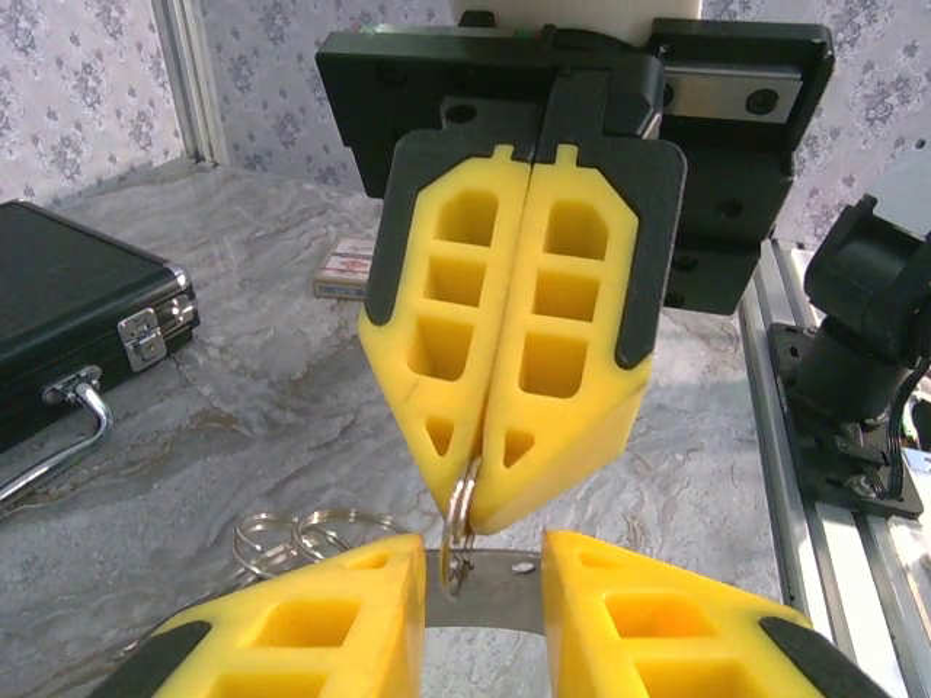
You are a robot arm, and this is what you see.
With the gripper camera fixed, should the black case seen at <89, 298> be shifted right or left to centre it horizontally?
Right
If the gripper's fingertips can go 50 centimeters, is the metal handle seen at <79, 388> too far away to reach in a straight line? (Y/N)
N
